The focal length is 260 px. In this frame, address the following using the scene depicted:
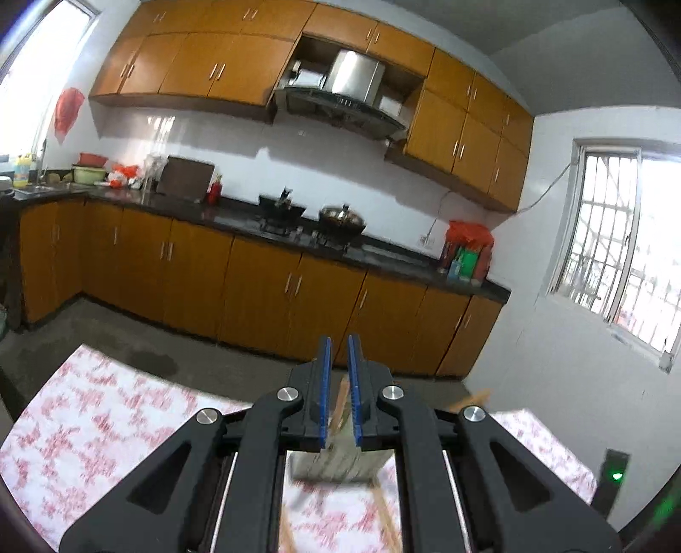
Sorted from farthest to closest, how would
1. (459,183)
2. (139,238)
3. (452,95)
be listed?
(459,183) → (452,95) → (139,238)

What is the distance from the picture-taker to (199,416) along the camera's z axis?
0.063 meters

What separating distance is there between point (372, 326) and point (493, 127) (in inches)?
69.55

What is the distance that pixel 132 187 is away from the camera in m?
1.454

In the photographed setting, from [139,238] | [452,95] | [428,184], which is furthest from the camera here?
[428,184]

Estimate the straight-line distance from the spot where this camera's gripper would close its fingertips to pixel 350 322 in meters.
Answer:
1.456

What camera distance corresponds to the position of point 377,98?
5.592ft

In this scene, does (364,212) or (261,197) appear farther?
(364,212)

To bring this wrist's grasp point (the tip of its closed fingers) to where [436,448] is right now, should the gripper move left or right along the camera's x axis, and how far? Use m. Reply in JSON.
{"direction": "right", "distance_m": 0.025}

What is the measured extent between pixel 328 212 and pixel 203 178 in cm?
96.5

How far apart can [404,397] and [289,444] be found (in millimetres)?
39

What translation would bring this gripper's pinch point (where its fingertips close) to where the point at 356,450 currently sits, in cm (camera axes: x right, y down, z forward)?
(2.1, 18.5, 14.8)

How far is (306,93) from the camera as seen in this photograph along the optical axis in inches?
49.29

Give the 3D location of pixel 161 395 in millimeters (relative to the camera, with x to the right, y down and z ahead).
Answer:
(-309, 208, 344)

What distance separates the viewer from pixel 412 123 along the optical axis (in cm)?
146.5

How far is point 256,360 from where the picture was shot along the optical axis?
4.930 ft

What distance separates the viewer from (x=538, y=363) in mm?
1299

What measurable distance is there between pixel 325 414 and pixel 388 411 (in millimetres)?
20

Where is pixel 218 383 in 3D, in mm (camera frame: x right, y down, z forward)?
(-635, 560, 1192)

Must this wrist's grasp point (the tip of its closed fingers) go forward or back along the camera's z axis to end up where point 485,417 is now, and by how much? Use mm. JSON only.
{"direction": "back", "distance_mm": 68}

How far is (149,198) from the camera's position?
52.45 inches

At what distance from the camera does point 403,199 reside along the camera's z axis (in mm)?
1978

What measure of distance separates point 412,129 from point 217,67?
4.419 feet

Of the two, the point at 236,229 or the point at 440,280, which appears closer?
the point at 236,229

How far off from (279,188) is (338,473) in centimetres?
181.2

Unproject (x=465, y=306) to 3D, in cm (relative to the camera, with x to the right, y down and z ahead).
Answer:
(88.3, 21.2, 168.4)
